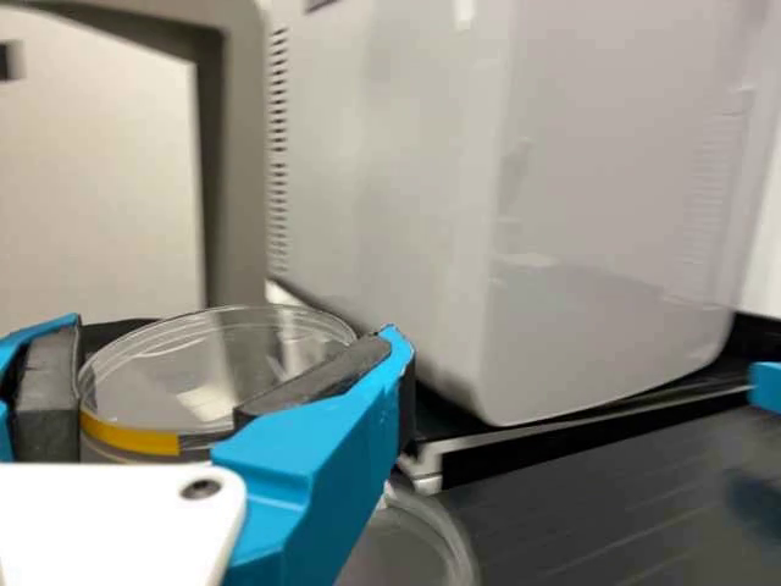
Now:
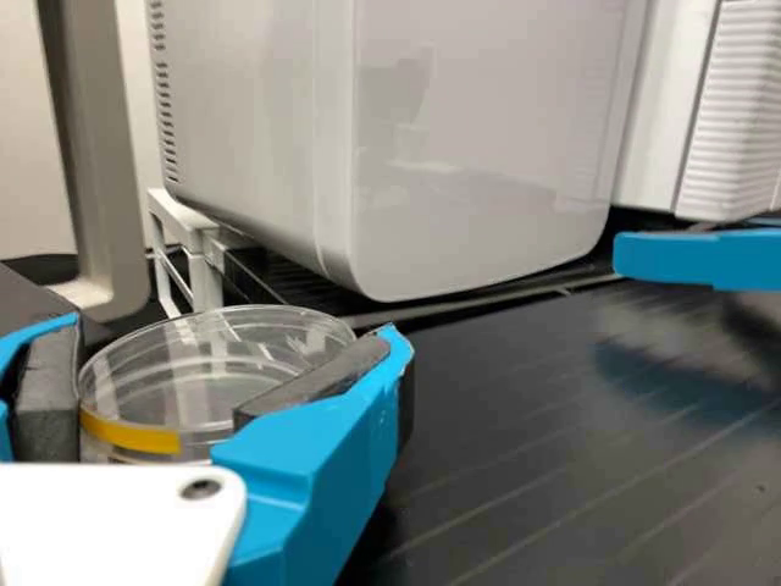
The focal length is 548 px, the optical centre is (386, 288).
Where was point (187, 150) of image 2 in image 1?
[297, 244]
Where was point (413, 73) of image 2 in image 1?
[547, 202]
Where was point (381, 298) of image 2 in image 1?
[502, 423]
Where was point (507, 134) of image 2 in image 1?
[634, 252]
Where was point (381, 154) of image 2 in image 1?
[512, 280]
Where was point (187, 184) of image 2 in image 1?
[293, 275]
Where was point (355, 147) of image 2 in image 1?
[488, 274]
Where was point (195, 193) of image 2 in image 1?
[300, 284]
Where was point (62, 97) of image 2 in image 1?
[209, 218]
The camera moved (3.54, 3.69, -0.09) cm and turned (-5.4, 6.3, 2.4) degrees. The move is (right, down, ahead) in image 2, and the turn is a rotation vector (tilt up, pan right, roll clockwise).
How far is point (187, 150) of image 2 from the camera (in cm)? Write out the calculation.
In image 1: (297, 244)
Lens distortion: small
Corrected for the turn = (297, 244) rotated by (5.4, -6.3, -2.4) degrees = (229, 195)
Disparity in y = 195 − 150 = 45 px
Pixels from centre = 195 − 288 = -93 px
Depth = (focal length × move down − pixels from centre × move ahead) / disparity = (548 × 3.69 − (-93) × (-0.09)) / 45 = (2022.12 − 8.37) / 45 = 2013.75 / 45 = 44.8 cm
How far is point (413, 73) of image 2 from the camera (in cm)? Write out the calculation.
In image 1: (547, 202)
Lens distortion: small
Corrected for the turn = (547, 202) rotated by (5.4, -6.3, -2.4) degrees = (481, 146)
Disparity in y = 146 − 73 = 73 px
Pixels from centre = 146 − 288 = -142 px
Depth = (focal length × move down − pixels from centre × move ahead) / disparity = (548 × 3.69 − (-142) × (-0.09)) / 73 = (2022.12 − 12.78) / 73 = 2009.34 / 73 = 27.5 cm
